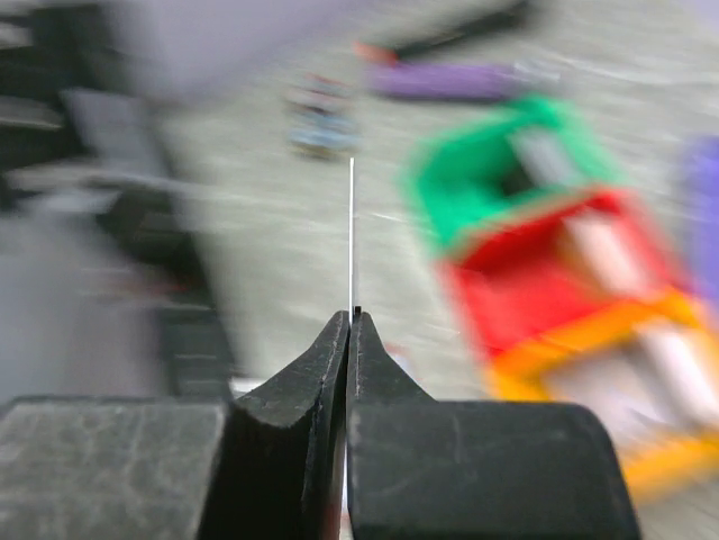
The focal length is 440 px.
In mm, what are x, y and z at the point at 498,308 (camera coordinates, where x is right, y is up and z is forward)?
(140, -44, 473)

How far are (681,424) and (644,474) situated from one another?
87 millimetres

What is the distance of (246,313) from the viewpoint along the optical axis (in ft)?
1.787

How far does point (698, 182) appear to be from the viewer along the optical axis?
0.475 meters

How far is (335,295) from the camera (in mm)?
527

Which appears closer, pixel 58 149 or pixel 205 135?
pixel 58 149

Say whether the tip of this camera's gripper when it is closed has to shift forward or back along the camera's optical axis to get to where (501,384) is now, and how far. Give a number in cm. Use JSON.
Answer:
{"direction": "forward", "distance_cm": 25.9}

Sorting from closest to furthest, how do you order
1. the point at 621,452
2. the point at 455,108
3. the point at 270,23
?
the point at 621,452 → the point at 455,108 → the point at 270,23

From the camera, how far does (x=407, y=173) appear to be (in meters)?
0.572

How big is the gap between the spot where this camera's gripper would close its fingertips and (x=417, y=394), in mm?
70

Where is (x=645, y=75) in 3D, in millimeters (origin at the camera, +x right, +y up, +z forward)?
(347, 239, 545)

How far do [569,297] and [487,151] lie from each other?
0.598ft

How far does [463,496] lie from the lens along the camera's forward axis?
0.030 m

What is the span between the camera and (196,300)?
563 millimetres

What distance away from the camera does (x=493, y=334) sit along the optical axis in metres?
0.438

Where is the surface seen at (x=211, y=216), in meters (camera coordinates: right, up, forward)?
(-0.219, 0.072, 0.619)

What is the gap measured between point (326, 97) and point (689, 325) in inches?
20.41

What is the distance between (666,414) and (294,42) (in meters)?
0.719

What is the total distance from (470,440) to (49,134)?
30.3cm

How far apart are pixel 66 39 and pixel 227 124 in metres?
0.456

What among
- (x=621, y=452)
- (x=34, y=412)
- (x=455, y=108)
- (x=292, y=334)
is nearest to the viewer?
(x=34, y=412)

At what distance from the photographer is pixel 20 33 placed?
232 mm

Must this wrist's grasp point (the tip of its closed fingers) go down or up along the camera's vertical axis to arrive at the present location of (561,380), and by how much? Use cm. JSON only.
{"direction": "down", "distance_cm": 9.1}

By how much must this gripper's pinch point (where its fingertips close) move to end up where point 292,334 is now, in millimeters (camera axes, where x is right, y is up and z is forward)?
(-83, -60, 370)

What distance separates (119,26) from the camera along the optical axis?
0.856ft

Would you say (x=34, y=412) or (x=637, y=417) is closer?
(x=34, y=412)

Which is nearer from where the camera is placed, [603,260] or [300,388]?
[300,388]
